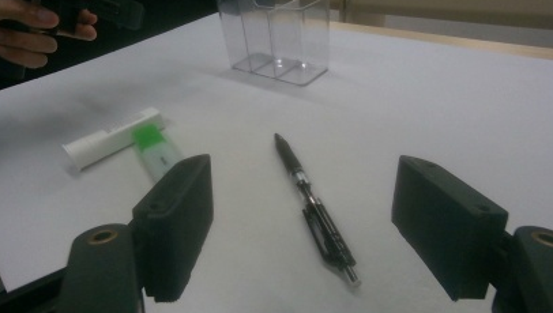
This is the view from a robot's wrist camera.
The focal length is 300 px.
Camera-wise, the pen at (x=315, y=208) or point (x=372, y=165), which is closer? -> pen at (x=315, y=208)
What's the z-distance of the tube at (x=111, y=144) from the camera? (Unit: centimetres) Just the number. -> 27
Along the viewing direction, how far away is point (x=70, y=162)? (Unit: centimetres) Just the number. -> 28
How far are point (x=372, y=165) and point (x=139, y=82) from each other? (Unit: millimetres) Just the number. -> 333
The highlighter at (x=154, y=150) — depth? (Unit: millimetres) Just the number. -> 253
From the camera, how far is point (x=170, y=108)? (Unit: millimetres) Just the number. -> 341
